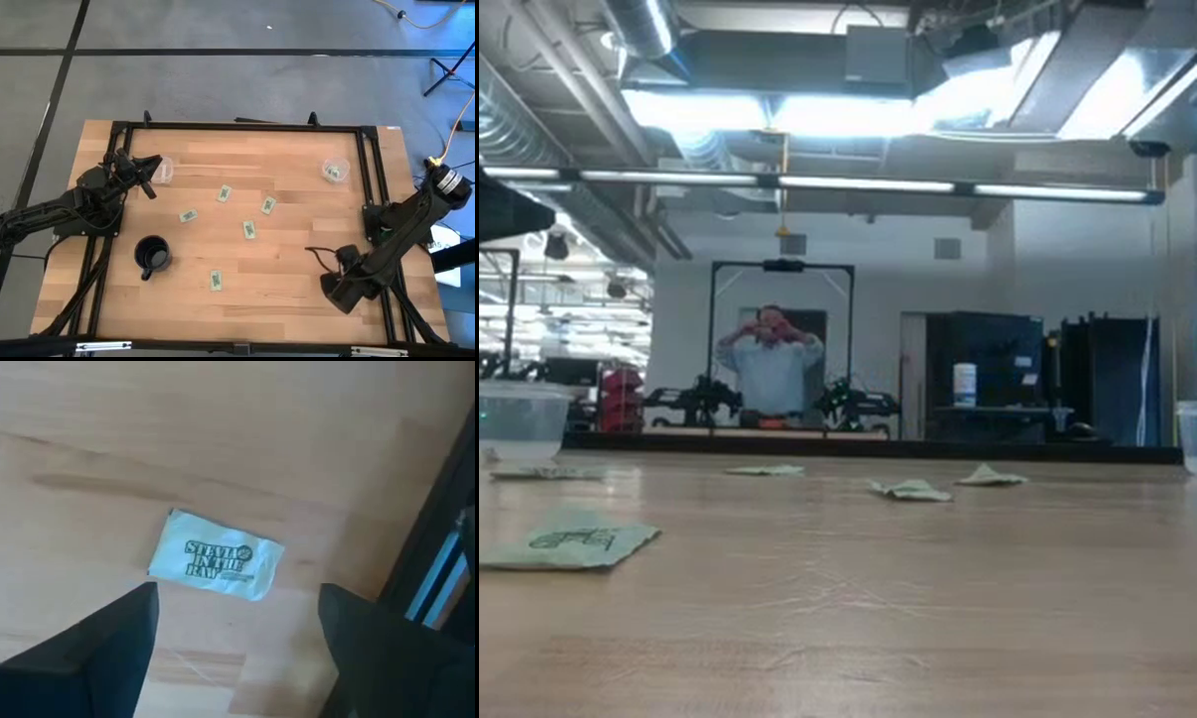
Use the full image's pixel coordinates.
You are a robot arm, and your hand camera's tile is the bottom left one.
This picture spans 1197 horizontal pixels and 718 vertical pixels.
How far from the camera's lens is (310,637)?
17.2cm

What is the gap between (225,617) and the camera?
0.159 meters

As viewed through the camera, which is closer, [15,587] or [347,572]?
[15,587]

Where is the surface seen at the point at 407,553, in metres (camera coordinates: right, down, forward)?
(0.083, 0.007, 0.162)

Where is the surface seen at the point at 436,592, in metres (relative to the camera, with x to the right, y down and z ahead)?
(0.096, 0.026, 0.161)

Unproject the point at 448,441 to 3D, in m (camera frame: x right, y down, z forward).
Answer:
(0.093, -0.043, 0.148)

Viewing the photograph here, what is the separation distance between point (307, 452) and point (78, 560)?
0.108m

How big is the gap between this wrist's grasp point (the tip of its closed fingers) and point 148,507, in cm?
5.6

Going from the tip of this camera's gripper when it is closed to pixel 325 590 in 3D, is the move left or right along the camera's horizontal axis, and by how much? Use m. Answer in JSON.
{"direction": "right", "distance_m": 0.026}

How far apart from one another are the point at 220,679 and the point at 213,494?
0.102 metres

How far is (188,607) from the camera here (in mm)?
153

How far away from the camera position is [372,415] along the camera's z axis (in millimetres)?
134

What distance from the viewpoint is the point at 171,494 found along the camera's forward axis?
13.2 cm

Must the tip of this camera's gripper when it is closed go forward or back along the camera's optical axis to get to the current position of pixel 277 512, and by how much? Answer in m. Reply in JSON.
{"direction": "forward", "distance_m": 0.035}

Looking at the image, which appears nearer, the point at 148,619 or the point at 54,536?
the point at 148,619

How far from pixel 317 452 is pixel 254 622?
0.087m

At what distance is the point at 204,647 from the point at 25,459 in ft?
0.382

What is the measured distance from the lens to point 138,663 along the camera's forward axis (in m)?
0.080

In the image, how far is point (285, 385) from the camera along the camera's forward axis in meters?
0.123

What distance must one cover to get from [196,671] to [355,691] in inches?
3.98

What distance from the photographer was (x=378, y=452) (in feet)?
0.465

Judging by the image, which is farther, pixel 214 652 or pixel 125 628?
pixel 214 652

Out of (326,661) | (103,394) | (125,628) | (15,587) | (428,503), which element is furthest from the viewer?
(326,661)

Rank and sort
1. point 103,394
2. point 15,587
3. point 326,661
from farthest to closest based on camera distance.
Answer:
point 326,661, point 15,587, point 103,394

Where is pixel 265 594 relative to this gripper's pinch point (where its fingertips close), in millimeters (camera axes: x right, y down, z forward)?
(11, 8, 49)

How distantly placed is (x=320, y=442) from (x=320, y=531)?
0.041 metres

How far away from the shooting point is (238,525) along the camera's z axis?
0.144 meters
